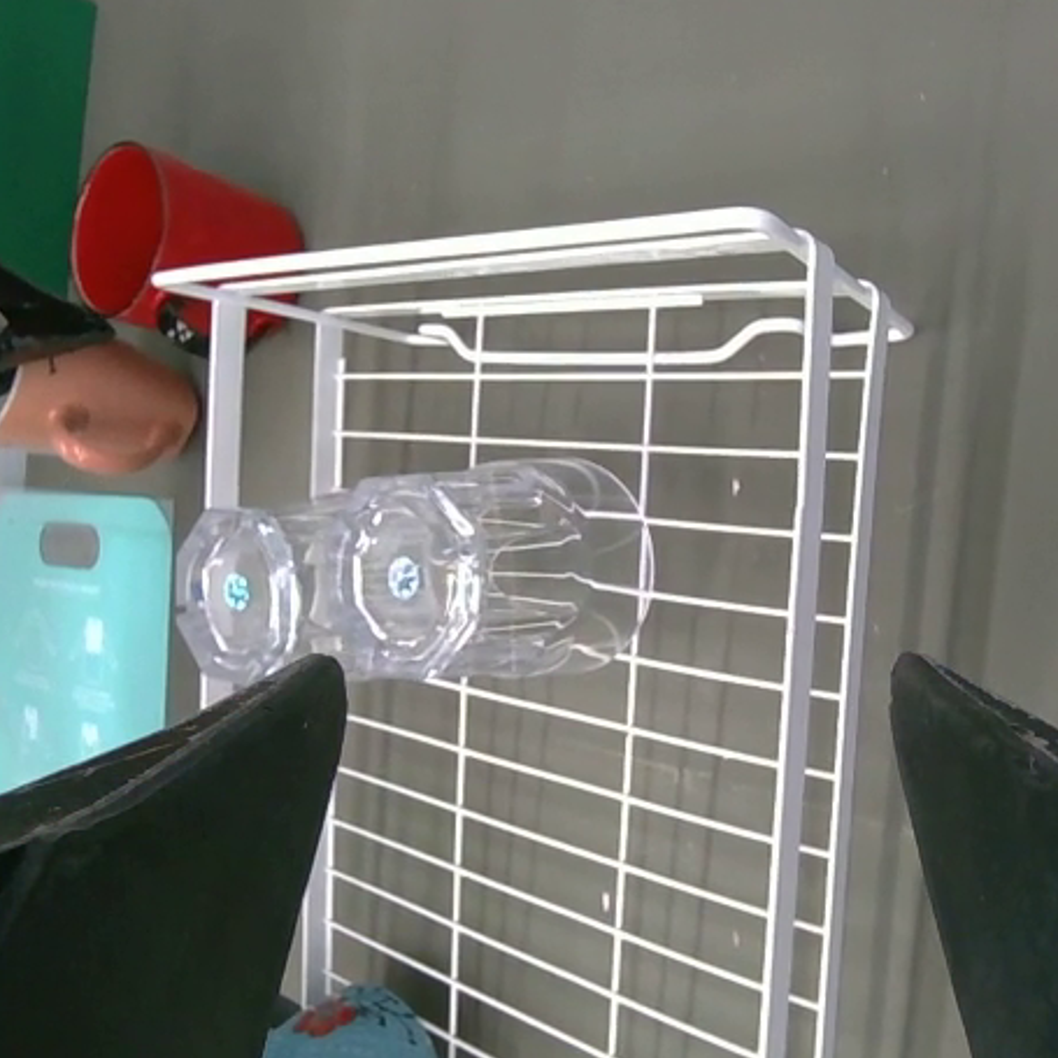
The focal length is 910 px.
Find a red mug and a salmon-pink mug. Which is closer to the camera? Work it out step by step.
Red mug: at (198, 222), depth ≈ 44.5 cm
Salmon-pink mug: at (105, 408), depth ≈ 49.2 cm
Compare the depths: 44.5 < 49.2
Answer: red mug
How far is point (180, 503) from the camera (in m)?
0.56
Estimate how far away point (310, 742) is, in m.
0.13
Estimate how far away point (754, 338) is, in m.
0.35
